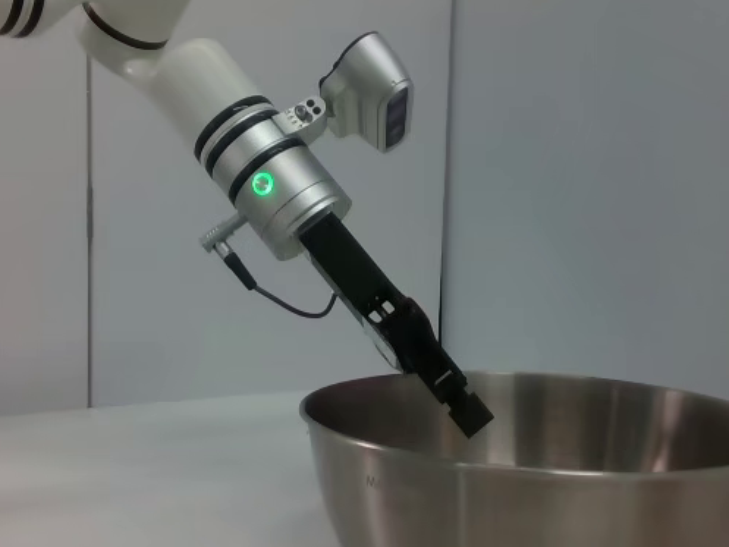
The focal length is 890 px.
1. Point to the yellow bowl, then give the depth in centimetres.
The camera can't see the yellow bowl from here.
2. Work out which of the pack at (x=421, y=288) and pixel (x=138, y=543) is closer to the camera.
I can't find the pack in this picture.
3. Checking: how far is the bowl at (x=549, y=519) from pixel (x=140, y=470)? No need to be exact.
38 cm
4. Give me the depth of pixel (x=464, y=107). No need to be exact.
99 cm
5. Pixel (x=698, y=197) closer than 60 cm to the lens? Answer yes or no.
no
